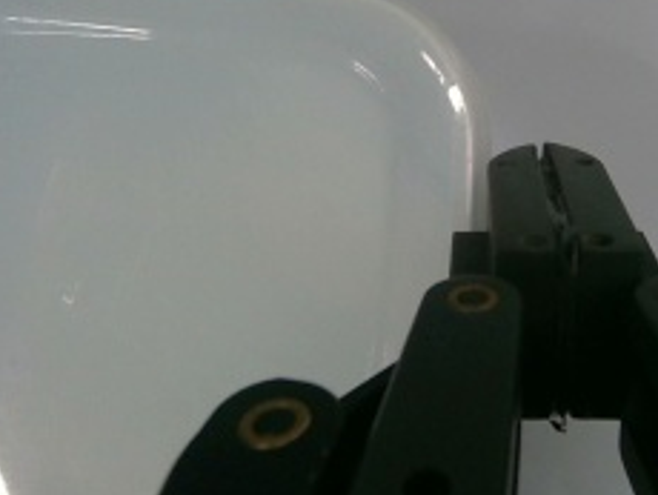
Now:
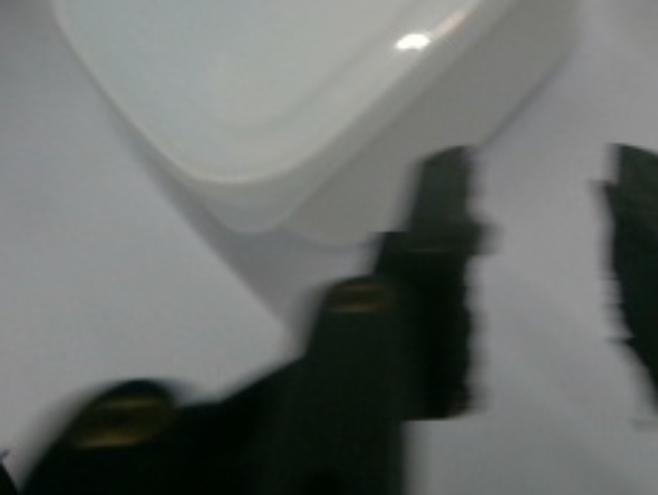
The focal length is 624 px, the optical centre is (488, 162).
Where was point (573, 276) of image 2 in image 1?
out of view
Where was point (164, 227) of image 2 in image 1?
out of view
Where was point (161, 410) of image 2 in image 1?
on the gripper
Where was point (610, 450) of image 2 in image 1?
out of view
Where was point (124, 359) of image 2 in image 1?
out of view
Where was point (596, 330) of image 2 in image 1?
out of view
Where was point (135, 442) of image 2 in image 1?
on the gripper
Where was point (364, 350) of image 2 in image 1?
on the gripper
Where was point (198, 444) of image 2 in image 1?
on the gripper
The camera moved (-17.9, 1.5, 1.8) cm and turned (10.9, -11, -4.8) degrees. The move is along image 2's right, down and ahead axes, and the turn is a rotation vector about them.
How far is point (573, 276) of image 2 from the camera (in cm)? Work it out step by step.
In image 1: out of view, so can't triangulate
Depth ≈ 17.4 cm
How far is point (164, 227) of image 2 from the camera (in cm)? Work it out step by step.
In image 1: out of view, so can't triangulate
Depth ≈ 20.5 cm
